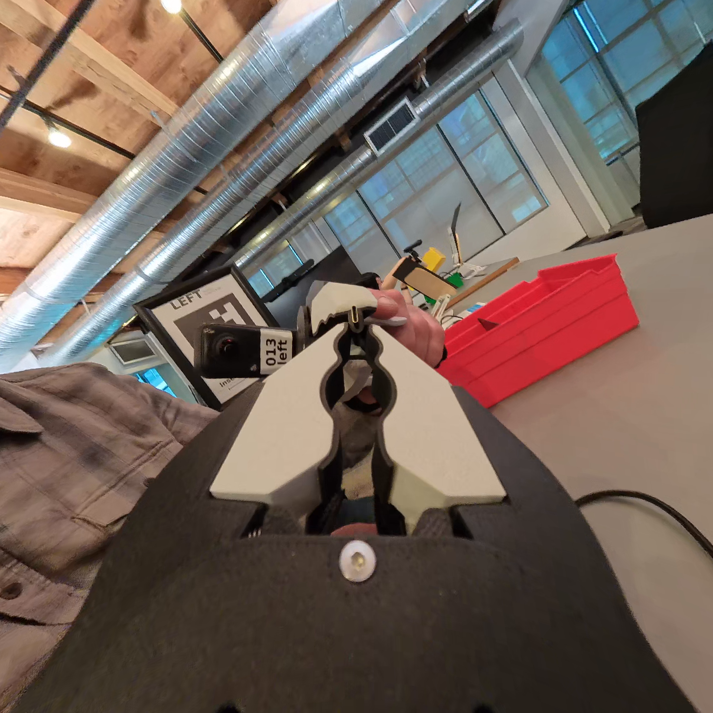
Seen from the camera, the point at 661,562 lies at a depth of 17.2 centimetres.
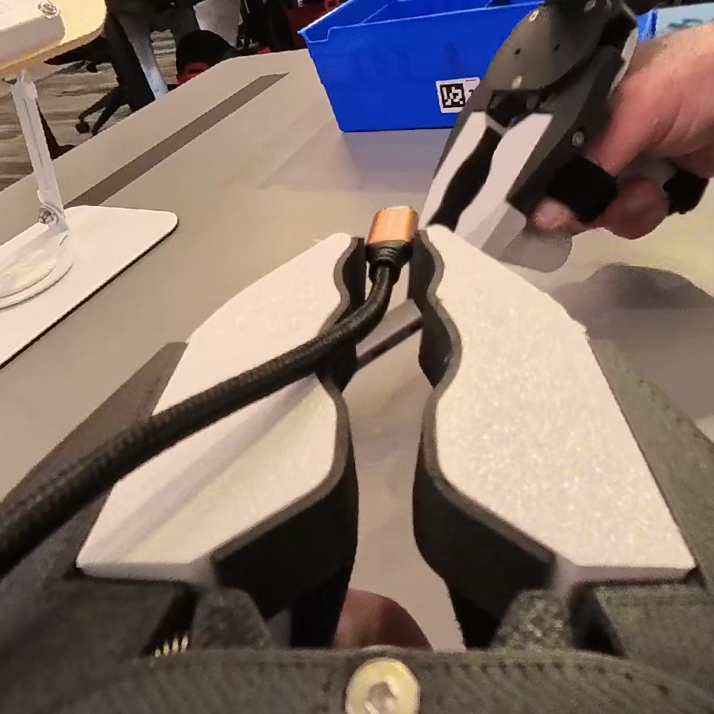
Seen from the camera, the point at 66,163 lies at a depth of 71.1 centimetres.
